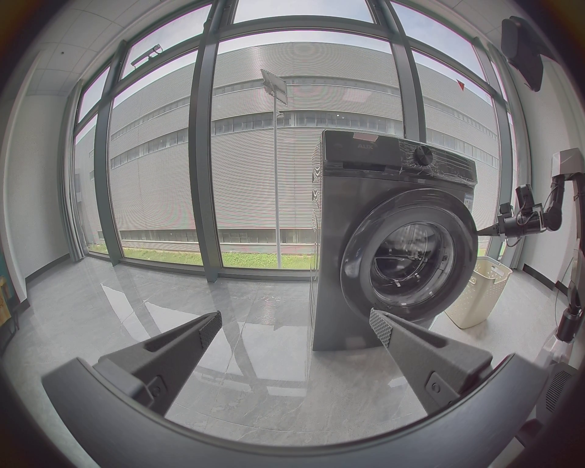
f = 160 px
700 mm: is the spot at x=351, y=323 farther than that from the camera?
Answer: no
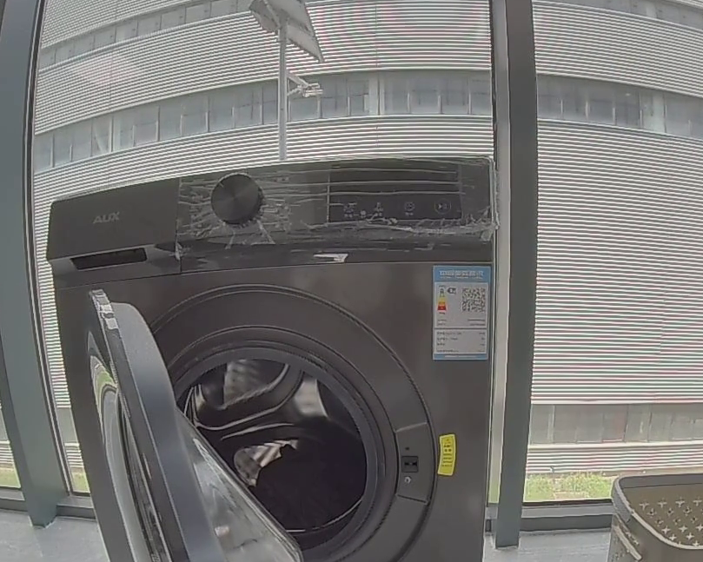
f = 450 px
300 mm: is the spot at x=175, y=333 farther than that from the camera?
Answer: yes
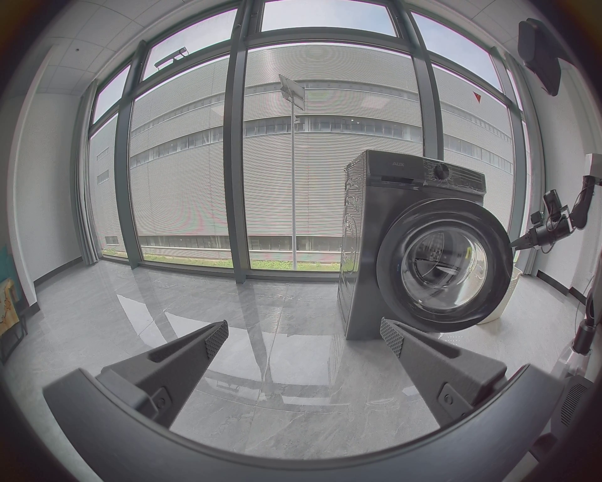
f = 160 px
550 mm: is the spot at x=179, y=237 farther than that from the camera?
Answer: yes
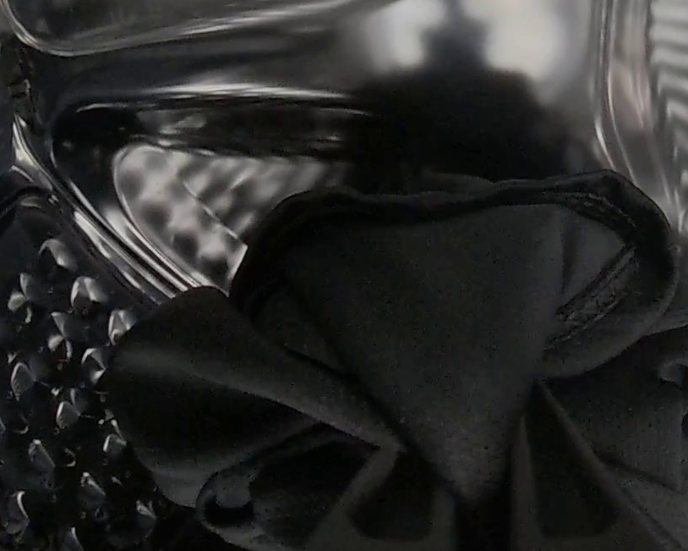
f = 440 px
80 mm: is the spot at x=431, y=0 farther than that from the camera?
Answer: yes
